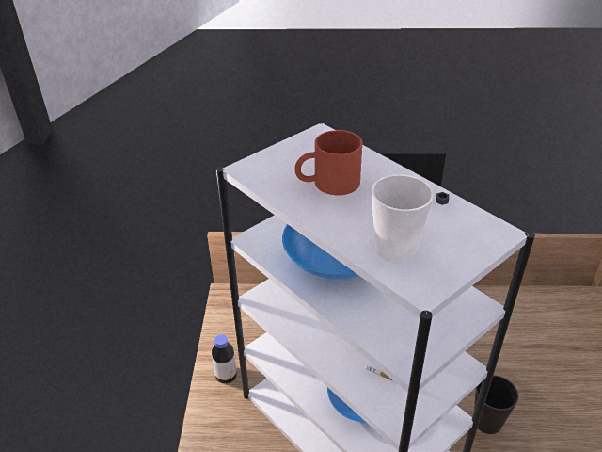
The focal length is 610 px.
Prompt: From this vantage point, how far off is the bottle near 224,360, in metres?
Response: approx. 1.42 m

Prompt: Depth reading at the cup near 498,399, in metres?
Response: approx. 1.37 m

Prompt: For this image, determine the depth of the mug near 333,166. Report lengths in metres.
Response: approx. 0.94 m

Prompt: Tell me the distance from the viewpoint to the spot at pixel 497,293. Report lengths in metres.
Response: approx. 1.70 m

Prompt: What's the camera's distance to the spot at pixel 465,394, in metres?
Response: approx. 1.06 m

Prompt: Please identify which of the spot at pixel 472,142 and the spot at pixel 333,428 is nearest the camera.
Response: the spot at pixel 333,428

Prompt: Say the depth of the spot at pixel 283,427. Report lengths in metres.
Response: approx. 1.36 m

